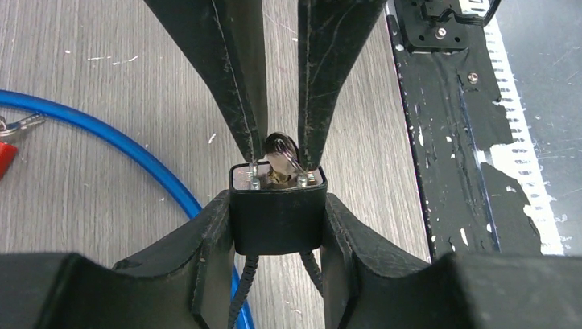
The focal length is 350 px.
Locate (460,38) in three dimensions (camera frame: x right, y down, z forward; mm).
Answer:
(171, -128, 352)

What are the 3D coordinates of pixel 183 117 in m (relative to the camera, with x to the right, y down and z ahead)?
(-0.088, -0.039, 0.281)

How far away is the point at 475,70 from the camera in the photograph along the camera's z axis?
0.354 meters

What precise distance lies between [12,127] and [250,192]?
0.227m

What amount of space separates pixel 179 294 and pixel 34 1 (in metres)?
0.333

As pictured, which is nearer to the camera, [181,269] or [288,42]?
[181,269]

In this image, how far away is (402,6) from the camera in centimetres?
34.7

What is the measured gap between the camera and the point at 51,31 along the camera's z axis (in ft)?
0.906

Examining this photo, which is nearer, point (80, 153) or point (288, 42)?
point (80, 153)

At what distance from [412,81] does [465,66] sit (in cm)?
6.5

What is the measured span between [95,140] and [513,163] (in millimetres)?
369

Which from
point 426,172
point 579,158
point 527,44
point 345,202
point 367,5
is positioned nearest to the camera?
point 367,5

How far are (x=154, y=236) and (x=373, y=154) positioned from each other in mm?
191

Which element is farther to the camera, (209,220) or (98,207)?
(98,207)

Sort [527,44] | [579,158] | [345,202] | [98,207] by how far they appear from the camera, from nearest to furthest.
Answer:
[98,207] → [345,202] → [579,158] → [527,44]

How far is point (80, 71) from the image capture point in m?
0.273

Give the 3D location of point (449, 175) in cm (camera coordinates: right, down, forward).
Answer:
(14.3, 1.0, 31.7)

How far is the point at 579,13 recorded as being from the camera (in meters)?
0.407

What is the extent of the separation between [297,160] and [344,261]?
0.157ft

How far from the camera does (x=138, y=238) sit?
251mm

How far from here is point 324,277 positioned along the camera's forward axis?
11.1 cm

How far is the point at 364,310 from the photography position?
0.062 meters

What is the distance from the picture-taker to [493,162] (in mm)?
329
